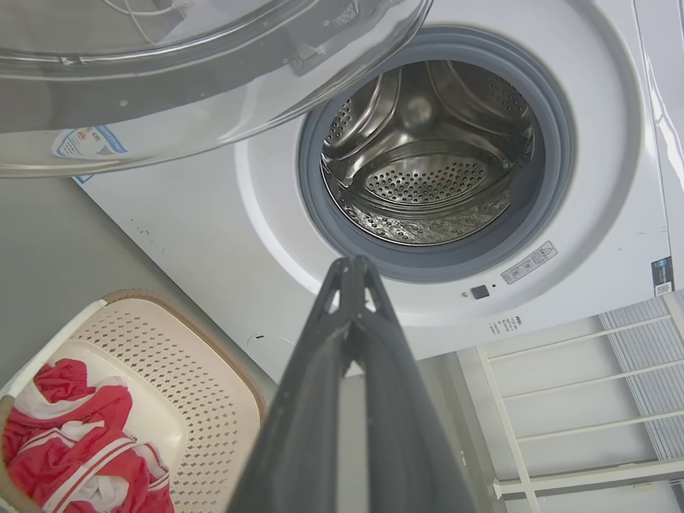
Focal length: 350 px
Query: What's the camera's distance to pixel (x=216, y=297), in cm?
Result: 62
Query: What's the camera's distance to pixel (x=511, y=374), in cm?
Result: 187
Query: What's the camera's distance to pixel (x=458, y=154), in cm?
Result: 80
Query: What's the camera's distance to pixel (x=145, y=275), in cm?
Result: 59
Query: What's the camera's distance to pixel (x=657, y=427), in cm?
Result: 153
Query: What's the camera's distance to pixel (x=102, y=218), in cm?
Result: 56
